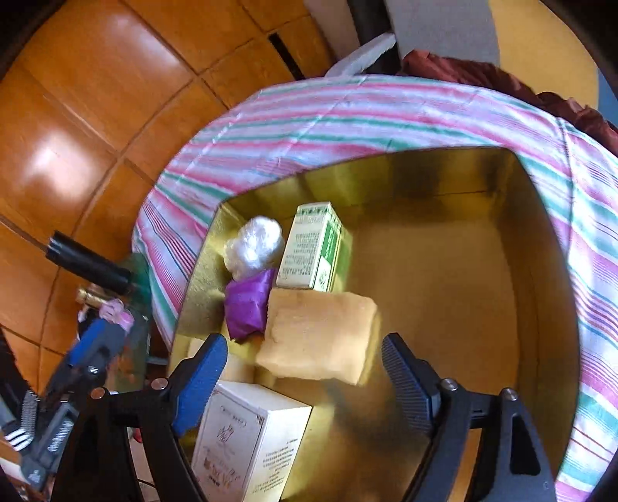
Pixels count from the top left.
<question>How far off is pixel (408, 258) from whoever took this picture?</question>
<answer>0.165 meters</answer>
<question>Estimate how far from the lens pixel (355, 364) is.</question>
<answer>0.130 meters</answer>
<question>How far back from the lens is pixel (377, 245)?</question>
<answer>0.181 meters</answer>
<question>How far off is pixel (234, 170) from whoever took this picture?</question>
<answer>0.358 meters</answer>
